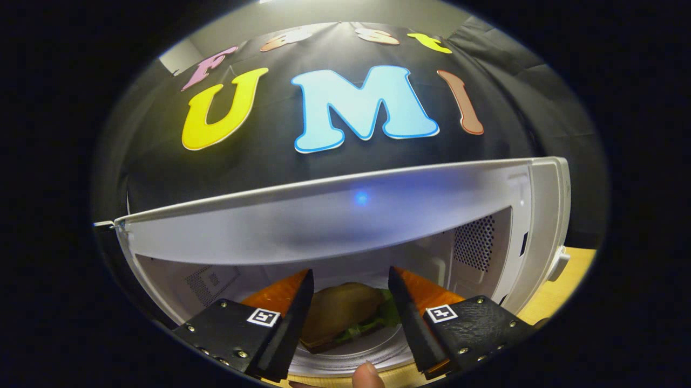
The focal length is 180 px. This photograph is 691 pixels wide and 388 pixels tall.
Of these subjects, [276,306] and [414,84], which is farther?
[414,84]

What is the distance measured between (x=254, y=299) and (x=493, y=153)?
2.243 feet

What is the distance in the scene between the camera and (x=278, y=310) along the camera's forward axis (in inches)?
2.98

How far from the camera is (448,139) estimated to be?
1.289 ft

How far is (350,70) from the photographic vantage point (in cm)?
36.9

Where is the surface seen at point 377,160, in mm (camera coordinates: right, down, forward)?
(59, -101, 372)

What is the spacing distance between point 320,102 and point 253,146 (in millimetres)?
198

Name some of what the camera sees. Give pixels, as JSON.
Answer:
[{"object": "sandwich", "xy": [345, 315]}, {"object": "open microwave", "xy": [534, 237]}]

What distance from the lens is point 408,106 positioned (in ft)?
1.220

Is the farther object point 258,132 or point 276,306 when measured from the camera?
point 258,132

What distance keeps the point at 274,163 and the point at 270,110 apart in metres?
0.164

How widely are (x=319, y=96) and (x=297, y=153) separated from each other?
180 mm

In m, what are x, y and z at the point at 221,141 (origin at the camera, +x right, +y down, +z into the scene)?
(-0.331, -0.174, 0.341)

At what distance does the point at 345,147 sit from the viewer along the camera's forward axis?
14.45 inches

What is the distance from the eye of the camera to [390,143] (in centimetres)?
37.3

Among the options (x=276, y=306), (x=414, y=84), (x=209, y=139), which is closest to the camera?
(x=276, y=306)

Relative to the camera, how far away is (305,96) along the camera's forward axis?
35.8 centimetres

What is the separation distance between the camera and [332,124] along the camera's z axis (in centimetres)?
36.3
